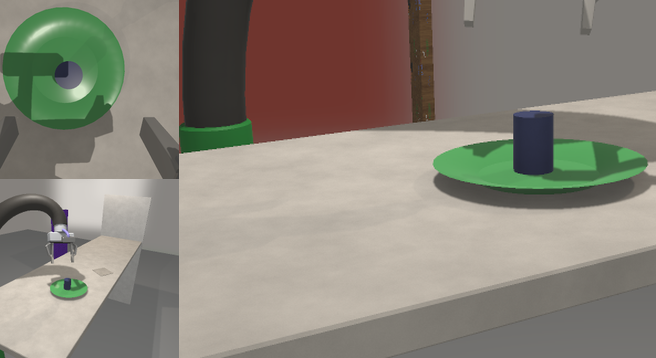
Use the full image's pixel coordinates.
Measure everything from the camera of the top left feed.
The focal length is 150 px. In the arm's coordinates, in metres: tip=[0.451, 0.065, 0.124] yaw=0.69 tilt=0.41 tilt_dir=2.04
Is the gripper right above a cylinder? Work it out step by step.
Cylinder: at (68, 75)
Going straight down, the gripper lands at: (71, 104)
Offset right in the image: about -0.007 m
Offset up in the image: about 0.047 m
Image right, in the arm's axes = (cos(yaw), sin(yaw)) = (cos(0.69), sin(0.69)) = (0.771, 0.637)
Image up, in the arm's axes = (-sin(yaw), cos(yaw)) = (-0.637, 0.771)
Move = offset right * image right + offset up * image up = -0.007 * (0.771, 0.637) + 0.047 * (-0.637, 0.771) = (-0.035, 0.032) m
Goal = tip + move = (0.451, 0.065) + (-0.035, 0.032) = (0.416, 0.097) m
Distance to move = sqrt((-0.035)^2 + 0.032^2) = 0.047 m
Lined up (within 0.02 m)? 0.047 >= 0.02, so no
